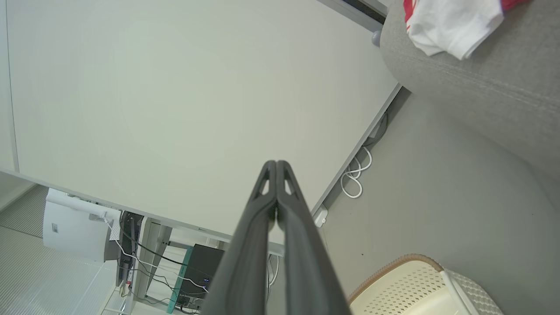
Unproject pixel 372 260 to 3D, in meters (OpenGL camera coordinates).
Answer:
(0.291, -0.319, -0.649)

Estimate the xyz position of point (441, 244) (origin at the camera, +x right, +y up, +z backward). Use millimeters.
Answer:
(379, -204, -480)

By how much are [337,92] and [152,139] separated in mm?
649

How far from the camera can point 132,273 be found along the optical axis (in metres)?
1.269

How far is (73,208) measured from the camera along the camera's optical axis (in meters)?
1.017

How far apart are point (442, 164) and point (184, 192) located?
34.48 inches

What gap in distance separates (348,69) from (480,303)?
617 mm

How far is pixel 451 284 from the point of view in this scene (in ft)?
0.992

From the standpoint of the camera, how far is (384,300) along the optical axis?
1.561ft

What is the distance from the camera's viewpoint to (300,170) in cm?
83.7

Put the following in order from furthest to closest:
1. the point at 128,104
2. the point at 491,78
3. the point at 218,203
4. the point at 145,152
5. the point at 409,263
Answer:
the point at 218,203 > the point at 145,152 > the point at 128,104 > the point at 409,263 > the point at 491,78

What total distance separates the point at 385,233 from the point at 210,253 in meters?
1.976

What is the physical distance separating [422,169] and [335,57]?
1.350ft

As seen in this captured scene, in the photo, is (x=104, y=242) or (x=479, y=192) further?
(x=104, y=242)

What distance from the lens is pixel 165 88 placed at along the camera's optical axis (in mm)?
659

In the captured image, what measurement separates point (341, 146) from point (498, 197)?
0.457 metres

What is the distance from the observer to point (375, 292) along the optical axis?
1.528 ft

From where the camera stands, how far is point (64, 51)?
58.8cm

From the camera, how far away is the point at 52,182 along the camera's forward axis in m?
0.804

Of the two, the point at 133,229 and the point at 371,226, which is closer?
the point at 371,226

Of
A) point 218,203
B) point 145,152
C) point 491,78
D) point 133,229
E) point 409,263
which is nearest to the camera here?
point 491,78

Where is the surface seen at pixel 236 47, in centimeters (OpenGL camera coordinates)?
(-11.8, 31.4, -61.6)

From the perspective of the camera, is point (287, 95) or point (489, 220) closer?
point (489, 220)
